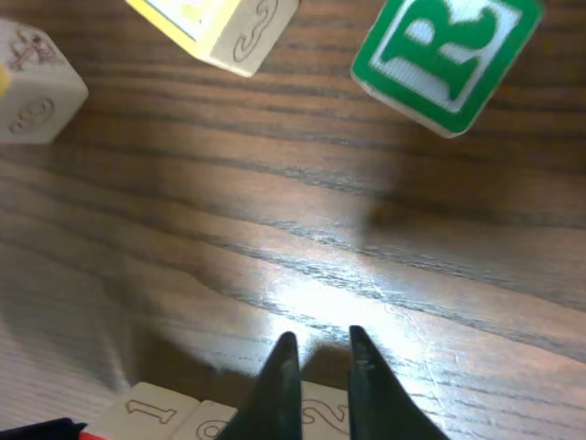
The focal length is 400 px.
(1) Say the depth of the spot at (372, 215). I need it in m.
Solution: 0.12 m
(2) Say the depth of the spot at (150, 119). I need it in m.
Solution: 0.14 m
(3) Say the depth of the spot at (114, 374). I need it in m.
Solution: 0.17 m
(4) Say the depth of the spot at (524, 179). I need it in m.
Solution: 0.11 m
